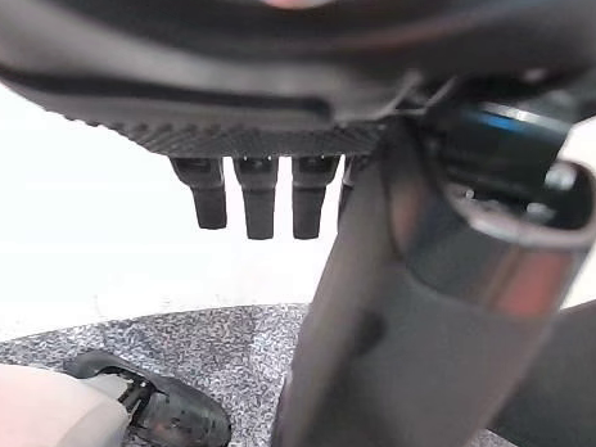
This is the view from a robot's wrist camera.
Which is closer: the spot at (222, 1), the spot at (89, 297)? Between the spot at (222, 1) and the spot at (89, 297), the one closer to the camera is the spot at (222, 1).
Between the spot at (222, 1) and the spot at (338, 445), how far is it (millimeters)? As the crow flies, the spot at (338, 445) to the spot at (222, 1) is 78 mm.
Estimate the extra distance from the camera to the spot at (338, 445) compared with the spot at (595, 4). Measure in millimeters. The spot at (338, 445) is more remote from the camera than the spot at (595, 4) by 30 mm.
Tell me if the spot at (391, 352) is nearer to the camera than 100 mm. Yep
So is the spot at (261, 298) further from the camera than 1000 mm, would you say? Nope
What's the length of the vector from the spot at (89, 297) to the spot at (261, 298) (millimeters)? The actual distance between the spot at (89, 297) and the spot at (261, 298) is close to 212 mm.
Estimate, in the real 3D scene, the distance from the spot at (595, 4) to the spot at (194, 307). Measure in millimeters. The direct distance between the spot at (595, 4) and the spot at (194, 307) works out to 493 mm.
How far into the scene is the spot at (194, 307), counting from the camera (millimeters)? From where the picture was taken, the spot at (194, 307) is about 491 mm away.
